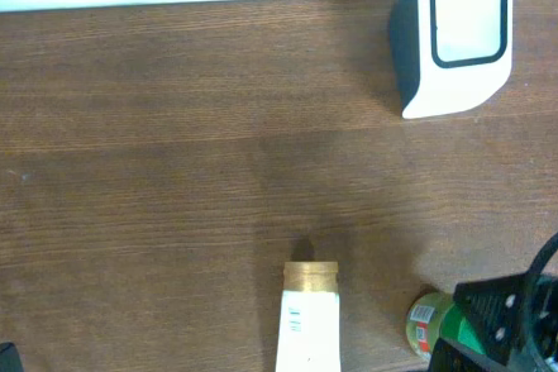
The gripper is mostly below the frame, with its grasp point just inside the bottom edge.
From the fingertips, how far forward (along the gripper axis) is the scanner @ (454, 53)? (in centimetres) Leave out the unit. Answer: 32
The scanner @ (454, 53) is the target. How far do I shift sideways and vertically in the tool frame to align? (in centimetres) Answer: 20 to the right, 4 up
